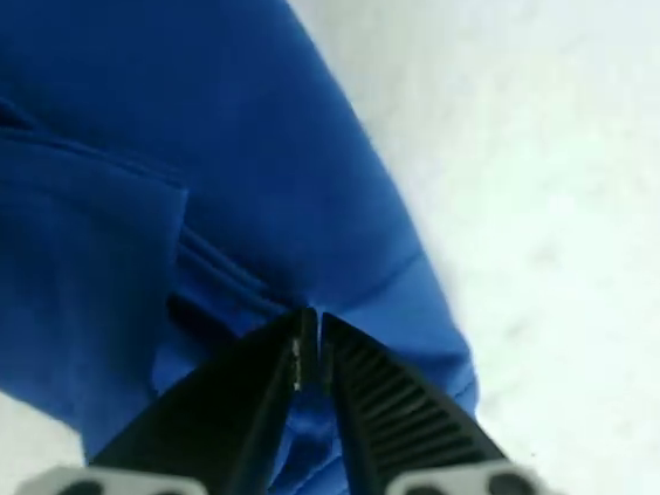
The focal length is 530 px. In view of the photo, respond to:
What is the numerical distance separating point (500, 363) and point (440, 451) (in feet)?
0.25

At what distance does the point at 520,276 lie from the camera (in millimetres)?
146

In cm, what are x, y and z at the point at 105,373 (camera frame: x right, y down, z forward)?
(-5.8, 3.3, 14.0)

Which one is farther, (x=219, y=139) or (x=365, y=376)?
(x=219, y=139)

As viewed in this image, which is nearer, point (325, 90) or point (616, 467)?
point (325, 90)

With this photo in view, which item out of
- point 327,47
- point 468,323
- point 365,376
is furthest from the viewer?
point 468,323

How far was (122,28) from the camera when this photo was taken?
0.391 feet

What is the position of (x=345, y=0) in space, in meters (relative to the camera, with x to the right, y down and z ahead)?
(0.004, -0.056, 0.122)

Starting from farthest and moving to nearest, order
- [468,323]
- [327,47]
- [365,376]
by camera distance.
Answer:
[468,323] → [327,47] → [365,376]

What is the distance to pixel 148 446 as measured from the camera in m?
0.09

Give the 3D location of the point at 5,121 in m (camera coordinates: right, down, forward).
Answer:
(-0.075, -0.029, 0.125)

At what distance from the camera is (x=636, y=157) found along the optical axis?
13.5 cm

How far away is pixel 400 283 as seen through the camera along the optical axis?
0.14 meters

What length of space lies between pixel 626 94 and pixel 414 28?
0.06 m

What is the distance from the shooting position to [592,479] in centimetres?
17.0

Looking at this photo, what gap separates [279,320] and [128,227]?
0.144 feet

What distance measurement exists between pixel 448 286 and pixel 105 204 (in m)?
0.09

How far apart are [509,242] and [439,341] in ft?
0.11

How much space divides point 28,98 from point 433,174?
9.8 centimetres

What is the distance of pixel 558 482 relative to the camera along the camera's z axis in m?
0.17

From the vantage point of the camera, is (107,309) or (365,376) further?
(107,309)

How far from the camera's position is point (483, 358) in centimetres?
15.4

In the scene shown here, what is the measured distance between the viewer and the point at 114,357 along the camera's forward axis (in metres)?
0.14
